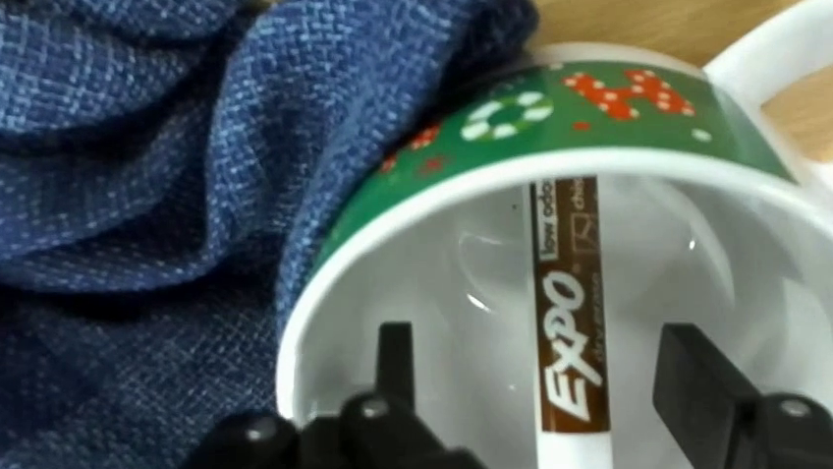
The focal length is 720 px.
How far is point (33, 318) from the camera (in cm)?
20.4
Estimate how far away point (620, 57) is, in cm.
13.9
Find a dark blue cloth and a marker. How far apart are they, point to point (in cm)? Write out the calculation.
Dark blue cloth: at (62, 223), depth ≈ 17.1 cm
Marker: at (573, 323), depth ≈ 16.1 cm
Offset in the image plane ≈ 12.1 cm
Depth offset = 17.1 - 16.1 = 1.0 cm
Distance = sqrt(offset in the image plane^2 + depth offset^2) = sqrt(12.1^2 + 1.0^2) = 12.1 cm
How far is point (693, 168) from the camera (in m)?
0.102
